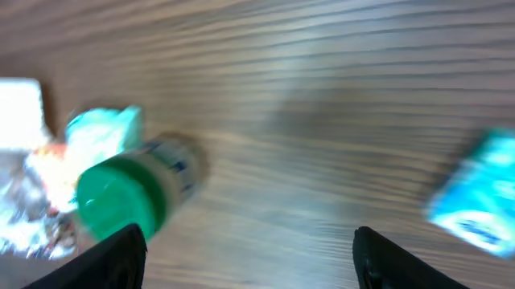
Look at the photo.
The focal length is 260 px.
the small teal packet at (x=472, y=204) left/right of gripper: Right.
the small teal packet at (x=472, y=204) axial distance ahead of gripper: 2.3 inches.
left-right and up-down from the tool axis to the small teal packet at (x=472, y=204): 5.2 inches right; 1.1 inches down.
